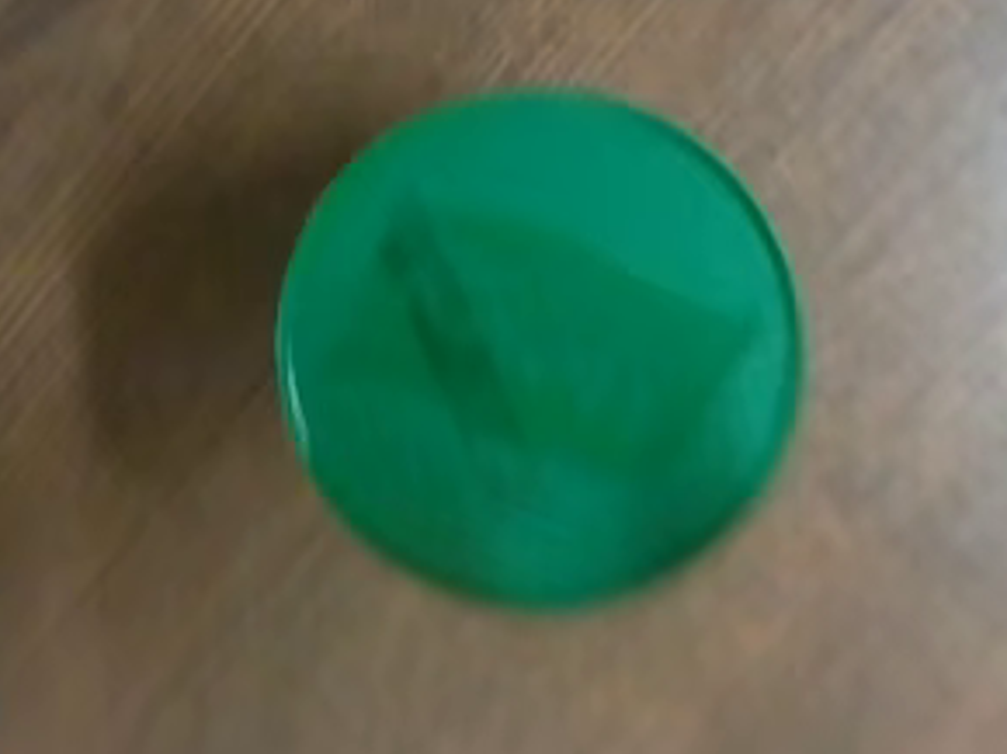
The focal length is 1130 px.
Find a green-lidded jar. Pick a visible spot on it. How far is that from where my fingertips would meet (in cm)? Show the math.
Where the fingertips would meet: pixel (560, 644), depth ≈ 9.5 cm
Green-lidded jar: pixel (539, 300), depth ≈ 13.7 cm
Forward = object depth - fingertip depth = 13.7 - 9.5 = 4.2 cm
Right of the fingertips ≈ -0.3 cm
Down from the fingertips ≈ -2.6 cm
Straight-line distance = √(forward² + right² + down²) = √(4.2² + (-0.3)² + (-2.6)²) = 4.9 cm
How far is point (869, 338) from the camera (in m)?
0.219
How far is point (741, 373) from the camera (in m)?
0.136
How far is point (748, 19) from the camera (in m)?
0.218
